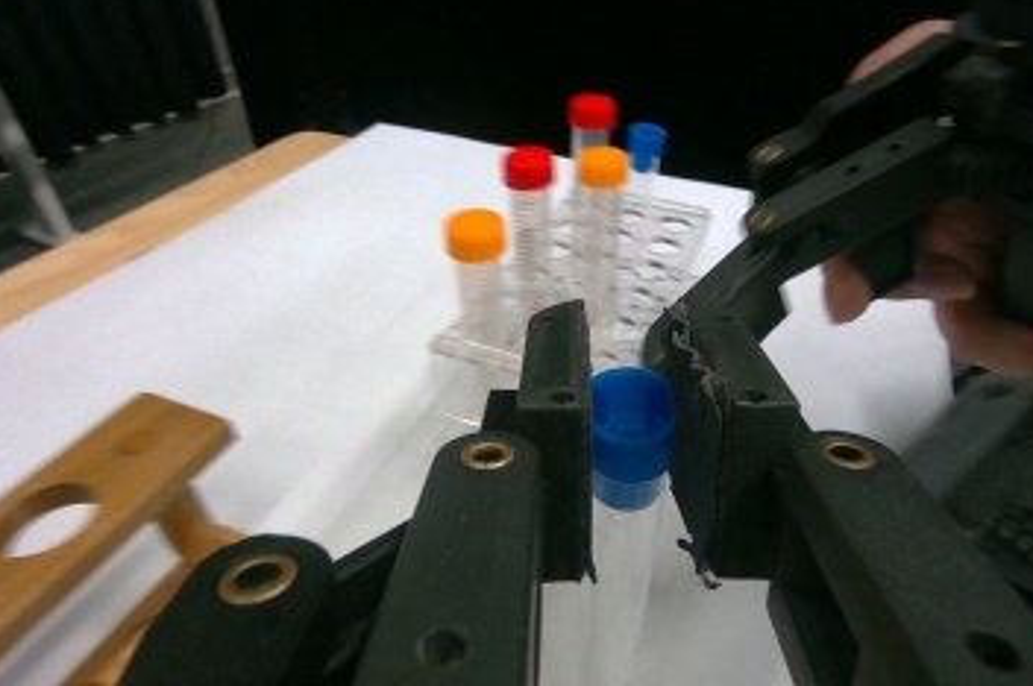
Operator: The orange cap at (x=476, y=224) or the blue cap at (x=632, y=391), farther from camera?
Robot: orange cap
